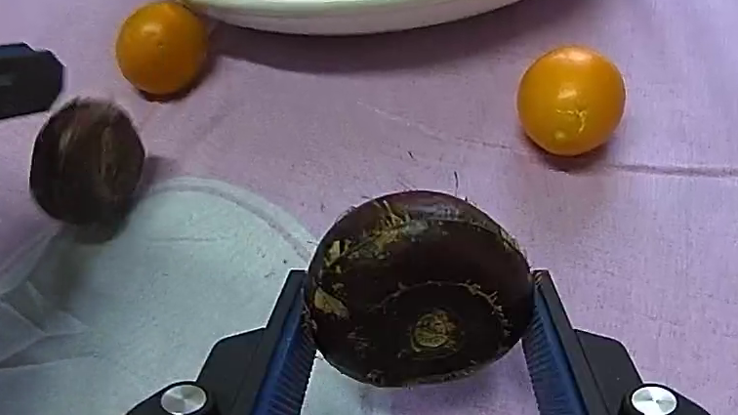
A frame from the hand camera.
For an arm entering from the right edge of the camera's view, which of the dark fruit @ <415, 287> or the small orange @ <572, 89> is first in line?
Answer: The small orange
From which side of the photo should a sideways-moving cover start so that the small orange @ <572, 89> stays visible longer than the dark fruit @ <415, 287>, left or right?
Answer: Left
If a point cloud filter discards everything beyond a cutoff distance, which of the dark fruit @ <415, 287> or the small orange @ <572, 89> could survive while the other is cut?
Answer: The dark fruit
